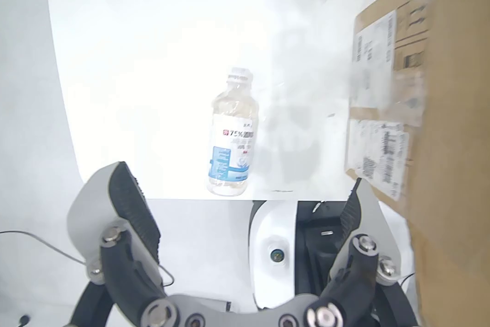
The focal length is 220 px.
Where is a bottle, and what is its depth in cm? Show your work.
Location: (234, 106)
Edge pixels: (230, 196), (237, 67)
Apparent size = sqrt((237 - 230)**2 + (196 - 67)**2) = 129 px
Physical size ~ 18.0 cm
Depth = focal length * physical size / apparent size = 220 * 18.0 / 129 = 30.7 cm
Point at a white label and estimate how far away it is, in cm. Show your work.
Location: (232, 134)
Edge pixels: (227, 181), (235, 116)
Apparent size = sqrt((235 - 227)**2 + (181 - 116)**2) = 65 px
Physical size ~ 9.0 cm
Depth = focal length * physical size / apparent size = 220 * 9.0 / 65 = 30.5 cm
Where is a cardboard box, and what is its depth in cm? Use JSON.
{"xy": [447, 134], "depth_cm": 16.1}
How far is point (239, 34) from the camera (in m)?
0.31
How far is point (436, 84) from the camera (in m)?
0.17
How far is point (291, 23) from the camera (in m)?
0.31
